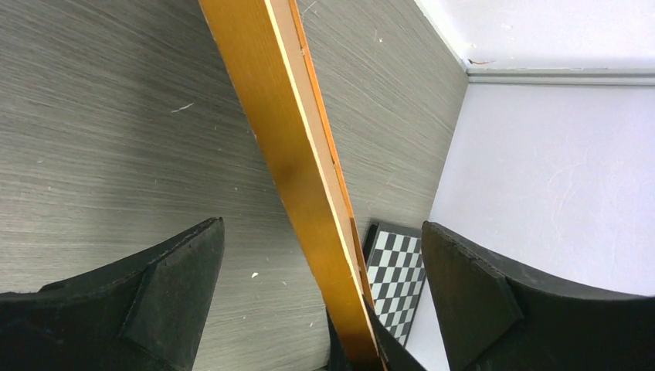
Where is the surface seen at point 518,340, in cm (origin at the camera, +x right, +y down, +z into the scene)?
(4.3, 3.4, 7.4)

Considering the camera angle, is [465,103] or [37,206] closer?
[37,206]

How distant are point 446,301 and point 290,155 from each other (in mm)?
78

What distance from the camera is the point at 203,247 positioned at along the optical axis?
0.125 meters

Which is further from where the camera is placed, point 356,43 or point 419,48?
point 419,48

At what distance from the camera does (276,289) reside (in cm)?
49.9

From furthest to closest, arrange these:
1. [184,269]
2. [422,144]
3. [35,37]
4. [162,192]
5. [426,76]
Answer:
1. [422,144]
2. [426,76]
3. [162,192]
4. [35,37]
5. [184,269]

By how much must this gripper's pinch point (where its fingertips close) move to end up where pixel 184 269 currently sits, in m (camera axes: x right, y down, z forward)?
(-0.044, 0.009, -0.041)

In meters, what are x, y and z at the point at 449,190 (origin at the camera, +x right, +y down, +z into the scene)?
(0.318, 0.007, 0.865)

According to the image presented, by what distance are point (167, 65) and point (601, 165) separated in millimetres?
812

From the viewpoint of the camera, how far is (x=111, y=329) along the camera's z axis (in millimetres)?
72

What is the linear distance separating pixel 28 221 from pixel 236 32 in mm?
280

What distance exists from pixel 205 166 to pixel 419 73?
18.84 inches

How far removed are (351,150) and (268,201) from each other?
180mm

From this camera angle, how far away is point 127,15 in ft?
0.943

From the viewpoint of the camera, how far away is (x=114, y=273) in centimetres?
8.5

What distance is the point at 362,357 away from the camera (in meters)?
0.223

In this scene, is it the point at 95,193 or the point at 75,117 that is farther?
the point at 95,193

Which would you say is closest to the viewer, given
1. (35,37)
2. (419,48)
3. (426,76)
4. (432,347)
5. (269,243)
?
(35,37)

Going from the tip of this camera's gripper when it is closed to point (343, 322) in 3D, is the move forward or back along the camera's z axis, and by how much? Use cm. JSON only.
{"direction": "forward", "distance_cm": 4.8}

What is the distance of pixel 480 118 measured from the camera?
2.792ft

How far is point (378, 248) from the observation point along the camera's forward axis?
2.162 feet

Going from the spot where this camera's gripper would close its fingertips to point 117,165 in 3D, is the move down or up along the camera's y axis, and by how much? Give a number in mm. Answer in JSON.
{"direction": "up", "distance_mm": 38}

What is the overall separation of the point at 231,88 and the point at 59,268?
23.9 centimetres

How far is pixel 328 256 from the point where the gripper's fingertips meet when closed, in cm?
2.2

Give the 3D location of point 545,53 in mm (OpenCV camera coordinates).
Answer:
(460, -282, 695)

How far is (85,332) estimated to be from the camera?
64mm
